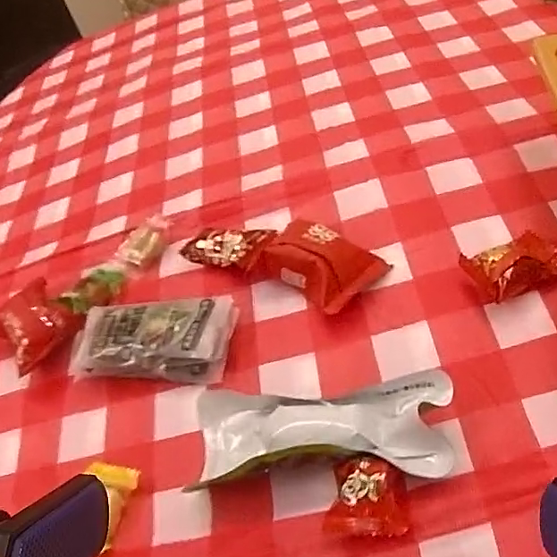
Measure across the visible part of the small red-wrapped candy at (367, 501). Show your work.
Real span ≈ 3.0 cm
Edge pixels: (367, 456), (367, 536)
Apparent span = 536 − 456 = 80 px
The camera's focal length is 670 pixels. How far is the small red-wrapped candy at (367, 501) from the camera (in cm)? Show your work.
Depth = focal length × real span / apparent span = 670 × 3.0 / 80 = 25.1 cm
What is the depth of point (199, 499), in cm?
28.0
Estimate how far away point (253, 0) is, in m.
0.655
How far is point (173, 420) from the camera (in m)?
0.313
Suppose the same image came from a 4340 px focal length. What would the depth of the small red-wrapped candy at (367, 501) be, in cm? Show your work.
Depth = focal length × real span / apparent span = 4340 × 3.0 / 80 = 162.8 cm
